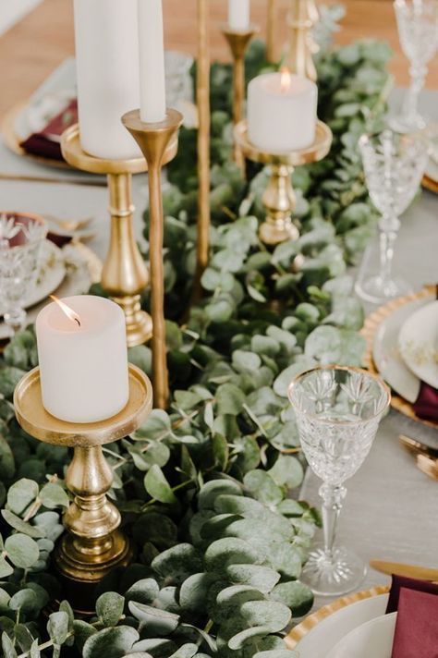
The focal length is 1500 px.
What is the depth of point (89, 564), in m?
1.183
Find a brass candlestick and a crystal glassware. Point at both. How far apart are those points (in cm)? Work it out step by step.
Brass candlestick: pixel (155, 162), depth: about 119.0 cm
Crystal glassware: pixel (336, 457), depth: about 121.6 cm
Difference across the image: about 27.8 cm
Depth difference = 121.6 - 119.0 = 2.6 cm
Distance = sqrt(difference across the image^2 + depth difference^2) = sqrt(27.8^2 + 2.6^2) = 27.9 cm
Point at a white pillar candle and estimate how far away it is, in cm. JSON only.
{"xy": [82, 359], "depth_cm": 109.7}
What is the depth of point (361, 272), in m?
1.724
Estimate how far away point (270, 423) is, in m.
1.306
